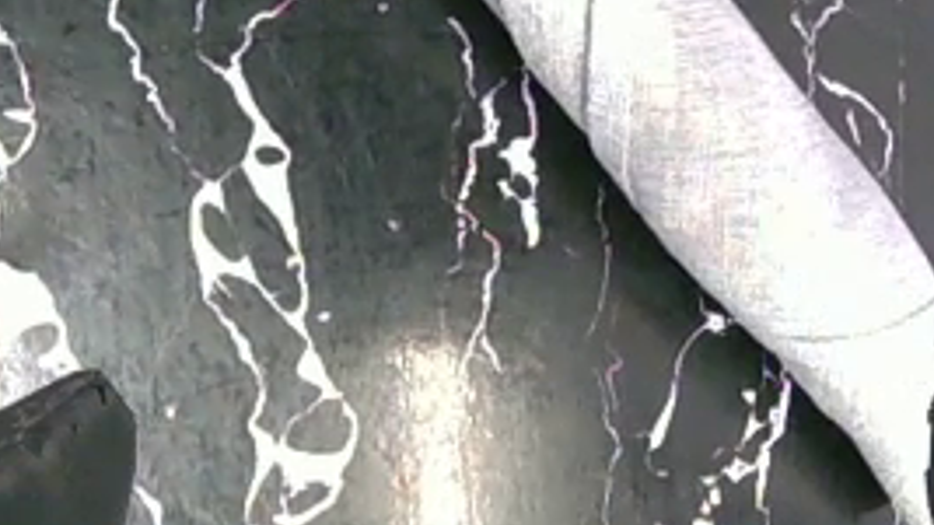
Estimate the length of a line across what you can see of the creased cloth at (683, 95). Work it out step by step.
Actual size ≈ 4.9 cm
Edges: (600, 154), (761, 42)
Apparent size = √((761 - 600)² + (154 - 42)²) = 196 px
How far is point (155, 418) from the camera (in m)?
0.280
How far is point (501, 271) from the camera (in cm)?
33.1
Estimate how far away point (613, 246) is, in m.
0.352
